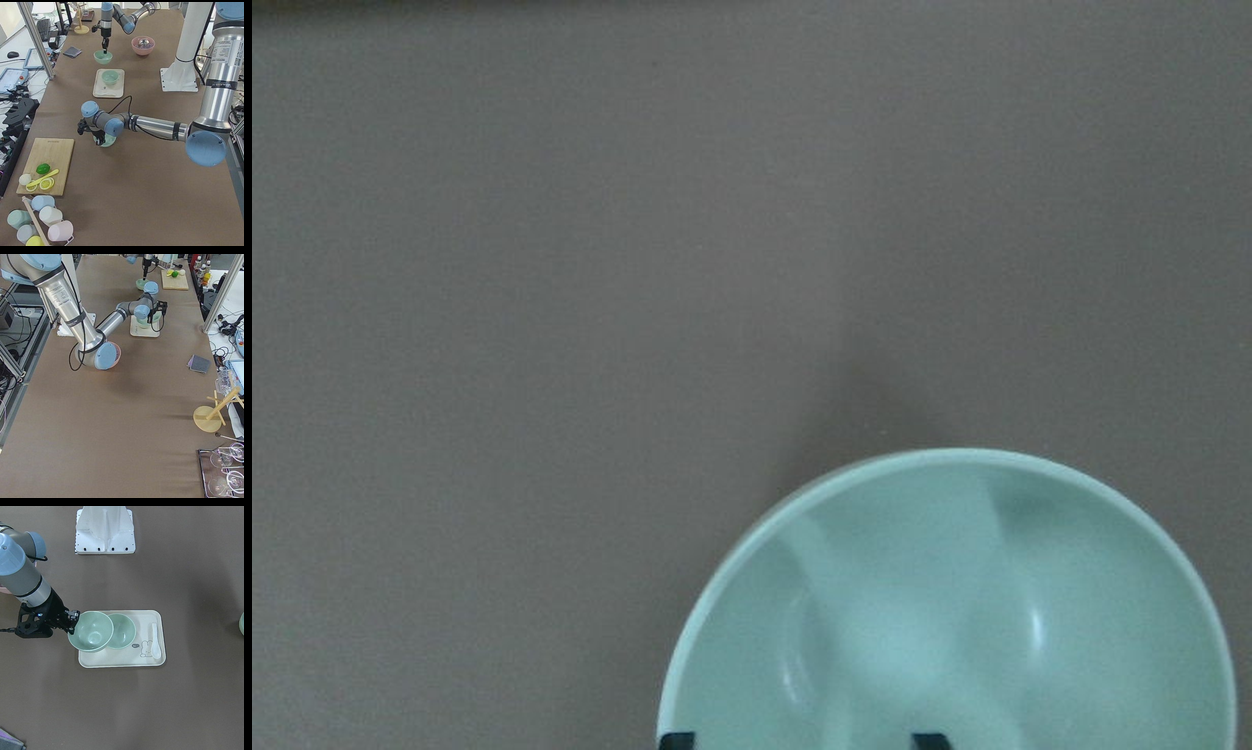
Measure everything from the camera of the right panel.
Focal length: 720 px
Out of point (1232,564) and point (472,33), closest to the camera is point (472,33).
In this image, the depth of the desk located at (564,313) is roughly eight inches.
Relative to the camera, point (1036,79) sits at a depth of eight inches.
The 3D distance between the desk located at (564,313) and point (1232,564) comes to nine inches.
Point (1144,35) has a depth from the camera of eight inches.
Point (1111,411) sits nine inches from the camera.
